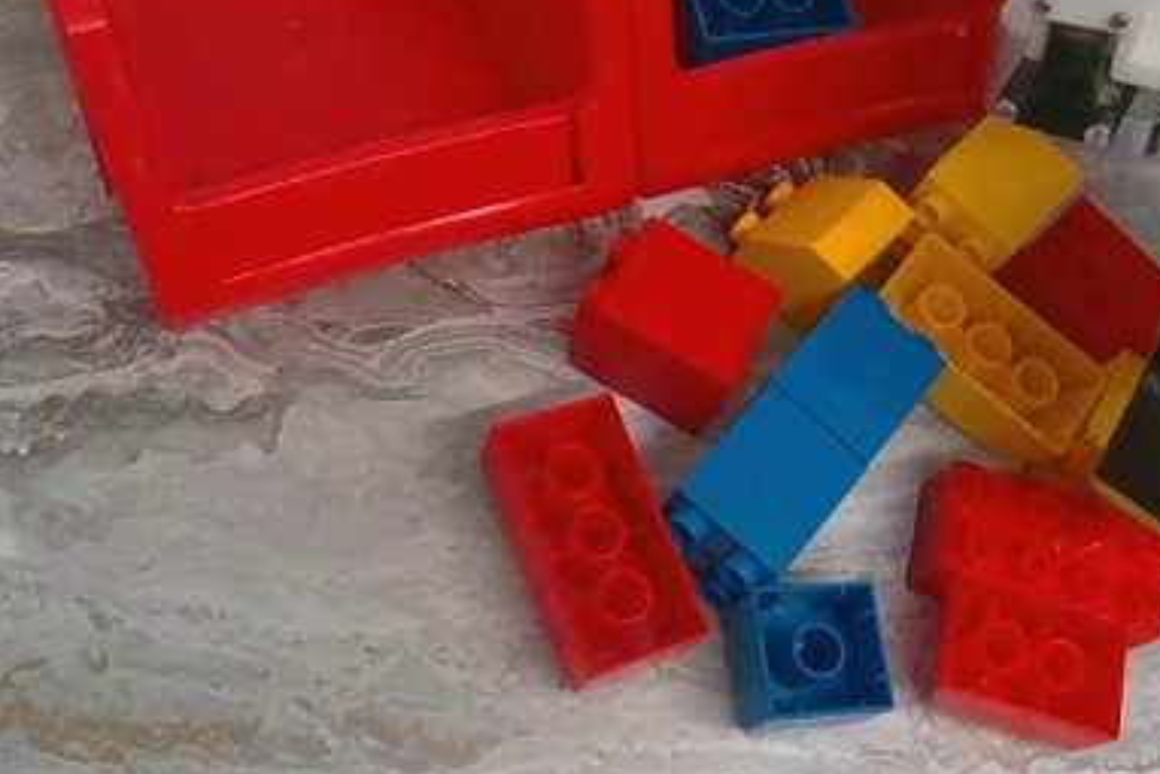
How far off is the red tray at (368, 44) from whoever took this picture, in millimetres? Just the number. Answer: 327
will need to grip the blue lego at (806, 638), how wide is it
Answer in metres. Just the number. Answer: 0.04
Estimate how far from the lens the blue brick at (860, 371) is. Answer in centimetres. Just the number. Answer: 29
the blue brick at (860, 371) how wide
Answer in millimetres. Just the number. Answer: 31
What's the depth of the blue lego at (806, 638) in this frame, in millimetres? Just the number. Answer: 286
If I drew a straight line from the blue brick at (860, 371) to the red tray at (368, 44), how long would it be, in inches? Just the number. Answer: 6
